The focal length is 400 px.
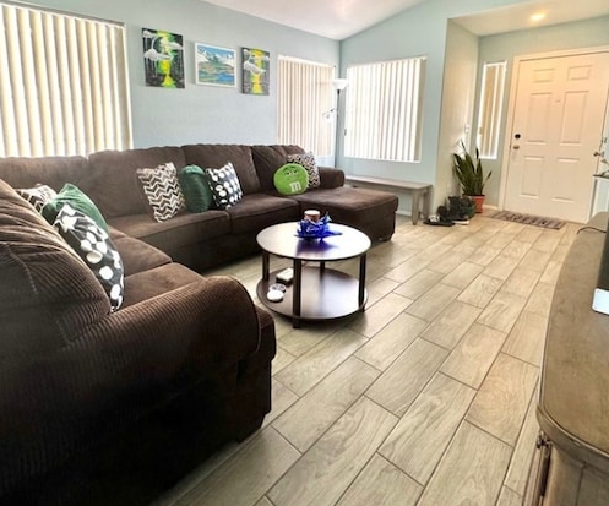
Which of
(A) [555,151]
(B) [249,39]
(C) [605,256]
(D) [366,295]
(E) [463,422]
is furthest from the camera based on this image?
(A) [555,151]

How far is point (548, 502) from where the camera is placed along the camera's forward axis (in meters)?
0.71

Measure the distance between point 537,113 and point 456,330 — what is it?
402 cm

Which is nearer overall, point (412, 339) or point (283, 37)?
point (412, 339)

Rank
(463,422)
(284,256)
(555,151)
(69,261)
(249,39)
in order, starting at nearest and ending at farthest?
(69,261)
(463,422)
(284,256)
(249,39)
(555,151)

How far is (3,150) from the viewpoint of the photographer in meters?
2.68

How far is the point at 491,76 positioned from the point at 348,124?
1915 millimetres

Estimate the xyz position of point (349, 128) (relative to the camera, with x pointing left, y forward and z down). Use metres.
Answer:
(-0.62, 5.58, -1.75)

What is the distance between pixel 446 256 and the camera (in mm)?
3673

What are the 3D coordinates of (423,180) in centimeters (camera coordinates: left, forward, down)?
(-144, 495, -89)

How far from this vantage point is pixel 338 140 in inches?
224

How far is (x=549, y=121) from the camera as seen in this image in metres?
5.05

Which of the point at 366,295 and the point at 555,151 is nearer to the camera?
the point at 366,295

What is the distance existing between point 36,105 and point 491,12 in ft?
14.5

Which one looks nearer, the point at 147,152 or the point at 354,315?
the point at 354,315

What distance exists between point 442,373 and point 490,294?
116 cm

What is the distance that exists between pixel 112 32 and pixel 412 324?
3177mm

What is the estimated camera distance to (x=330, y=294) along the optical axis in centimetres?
264

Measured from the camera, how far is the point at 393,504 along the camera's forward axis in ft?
4.24

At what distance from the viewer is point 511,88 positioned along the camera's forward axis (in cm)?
521

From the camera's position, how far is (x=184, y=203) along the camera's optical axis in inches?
121

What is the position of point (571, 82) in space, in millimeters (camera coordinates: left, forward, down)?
(-3081, 4813, -1982)

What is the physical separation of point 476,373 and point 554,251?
98.4 inches
